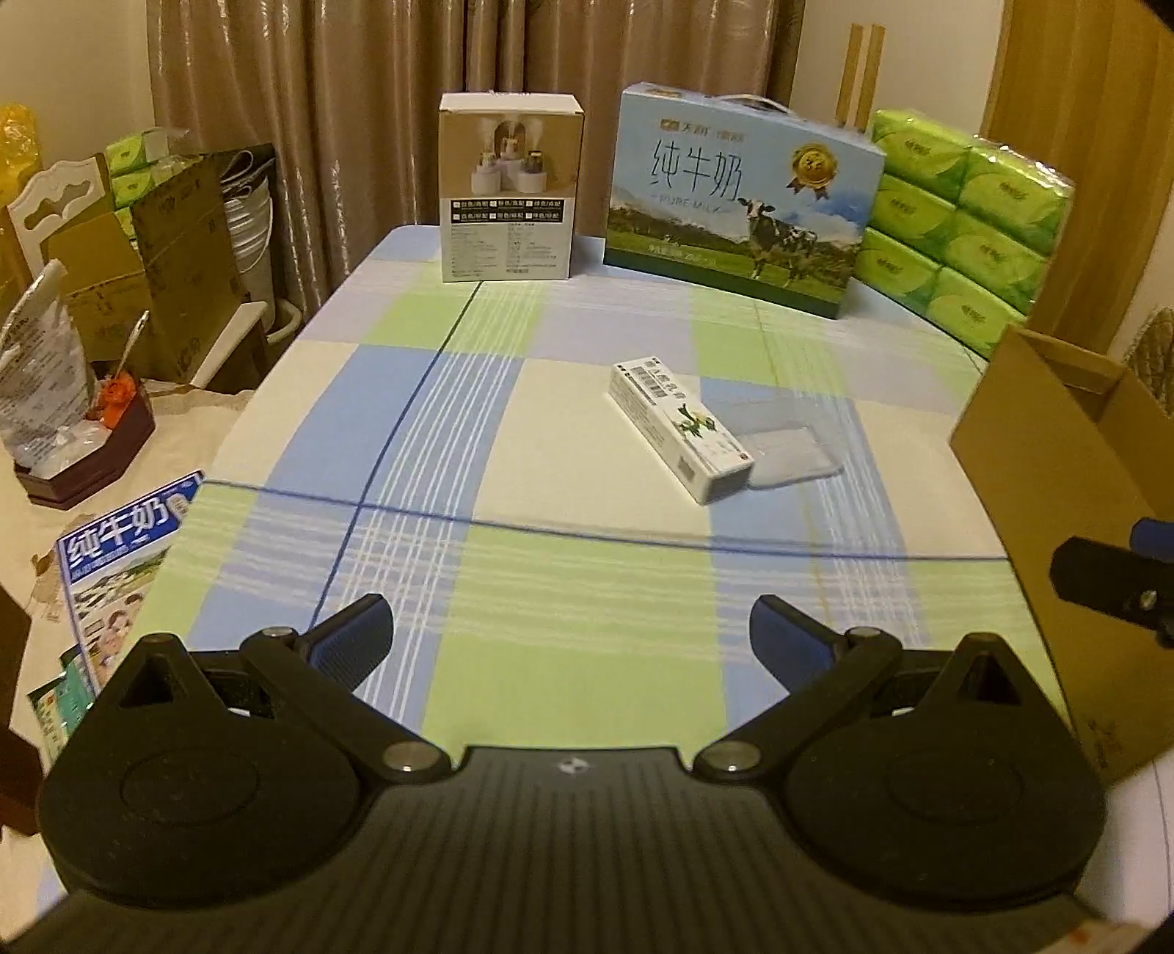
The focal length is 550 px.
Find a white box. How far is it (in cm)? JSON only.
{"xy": [706, 459], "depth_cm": 33.9}
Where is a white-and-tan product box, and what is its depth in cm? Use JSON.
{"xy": [507, 147], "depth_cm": 43.8}
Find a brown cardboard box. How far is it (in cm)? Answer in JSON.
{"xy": [185, 276], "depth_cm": 85.8}
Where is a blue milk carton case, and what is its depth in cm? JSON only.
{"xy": [743, 197], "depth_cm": 48.9}
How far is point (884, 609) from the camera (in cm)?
29.3
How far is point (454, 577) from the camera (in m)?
0.296
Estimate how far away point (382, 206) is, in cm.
137.8
